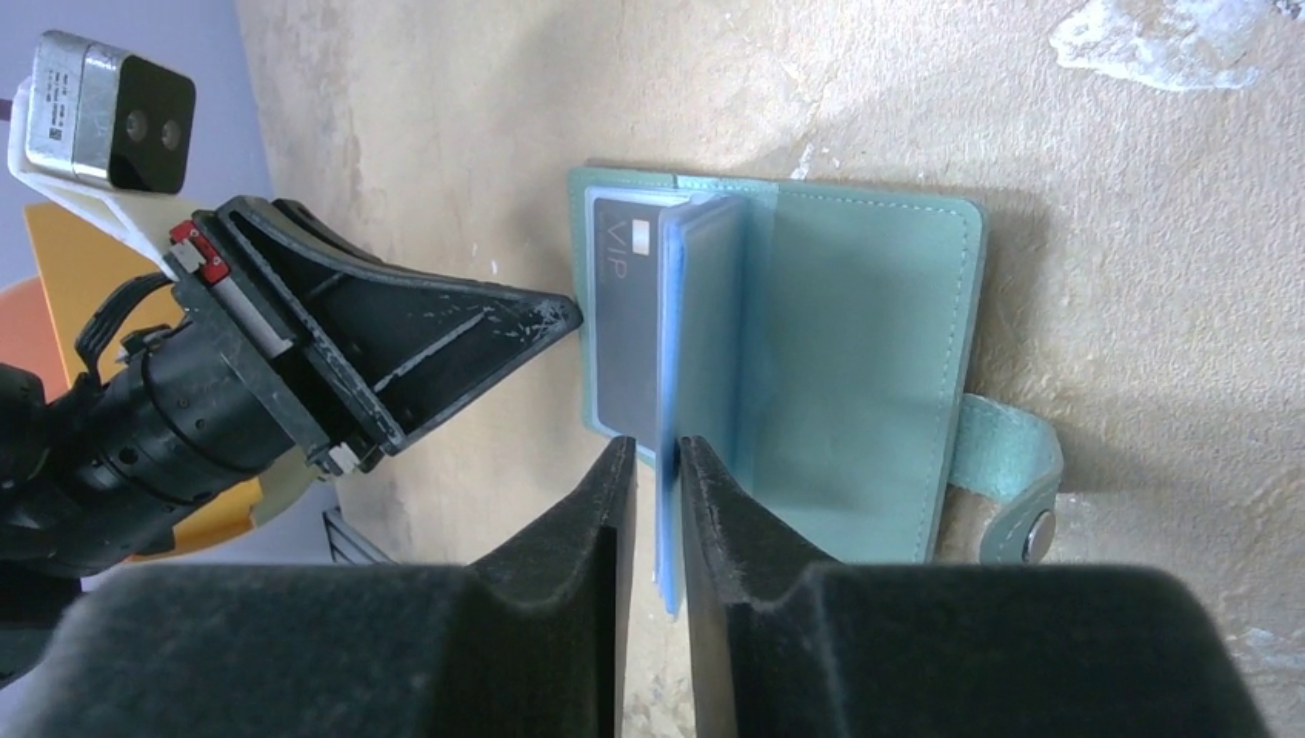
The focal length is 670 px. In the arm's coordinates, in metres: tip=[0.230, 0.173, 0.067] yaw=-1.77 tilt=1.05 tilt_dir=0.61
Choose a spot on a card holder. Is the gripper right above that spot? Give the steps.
Card holder: at (813, 300)
Going straight down, the gripper lands at: (800, 407)
Offset right in the picture ≈ 0.001 m
Offset up in the picture ≈ 0.029 m
Picture right, in the arm's axes = (cos(yaw), sin(yaw)) = (cos(-1.77), sin(-1.77)) = (-0.198, -0.980)
Picture up, in the arm's axes = (-sin(yaw), cos(yaw)) = (0.980, -0.198)
Move = offset right · picture right + offset up · picture up = 0.001 · (-0.198, -0.980) + 0.029 · (0.980, -0.198) = (0.028, -0.007) m
New position = tip + move = (0.230, 0.173) + (0.028, -0.007) = (0.258, 0.166) m
Length of the move = √(0.028² + (-0.007)²) = 0.029 m
Lined up (within 0.02 m)? 0.029 ≥ 0.02, so no
